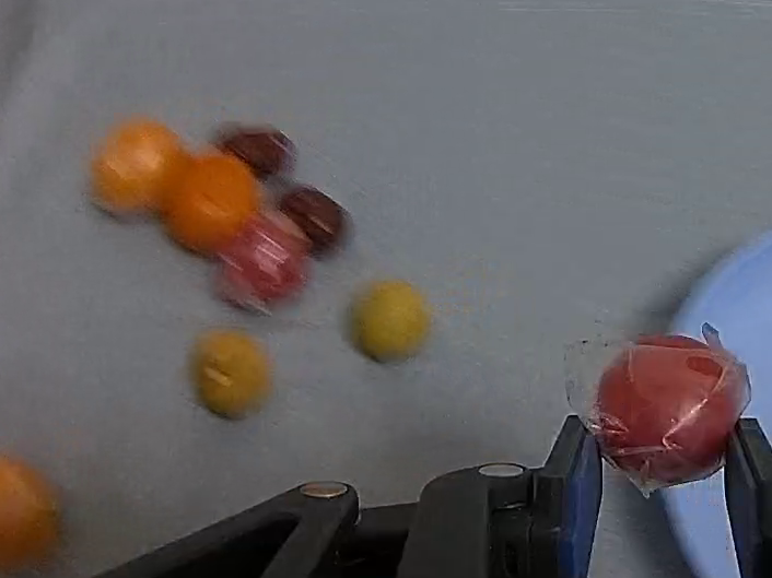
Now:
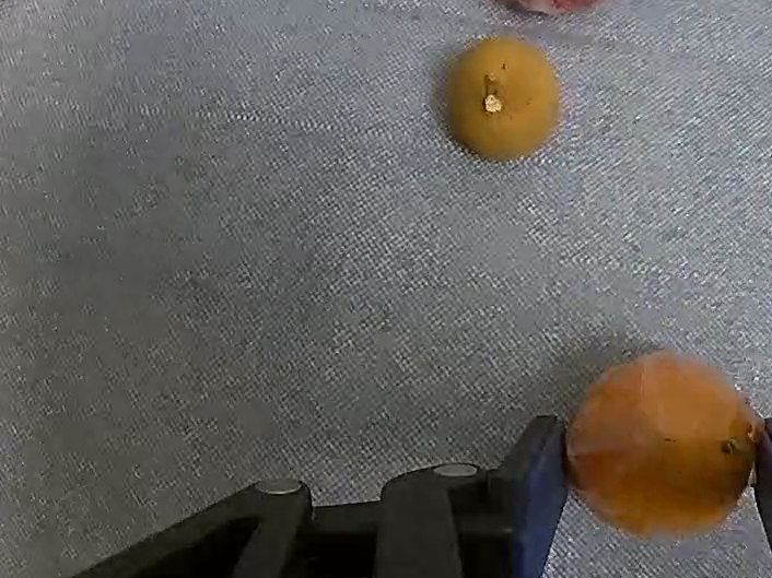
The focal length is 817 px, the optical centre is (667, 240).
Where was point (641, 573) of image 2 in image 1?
out of view
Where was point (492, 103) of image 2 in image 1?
[224, 379]
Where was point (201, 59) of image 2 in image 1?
[34, 364]
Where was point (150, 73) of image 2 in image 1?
[0, 376]
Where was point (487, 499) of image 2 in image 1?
on the gripper
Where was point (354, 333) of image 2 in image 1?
hidden
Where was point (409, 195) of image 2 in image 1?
[178, 448]
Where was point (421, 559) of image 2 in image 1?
on the gripper
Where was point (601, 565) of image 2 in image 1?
out of view
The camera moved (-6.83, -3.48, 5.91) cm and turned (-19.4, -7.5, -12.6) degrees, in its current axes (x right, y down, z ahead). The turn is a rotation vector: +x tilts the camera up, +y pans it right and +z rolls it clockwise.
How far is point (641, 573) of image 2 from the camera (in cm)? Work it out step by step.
Match in image 1: out of view, so can't triangulate
Depth by eye ≈ 17.5 cm
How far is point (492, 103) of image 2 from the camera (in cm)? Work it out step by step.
Match in image 1: (224, 379)
Lens distortion: too large to triangulate
Depth by eye ≈ 17.7 cm
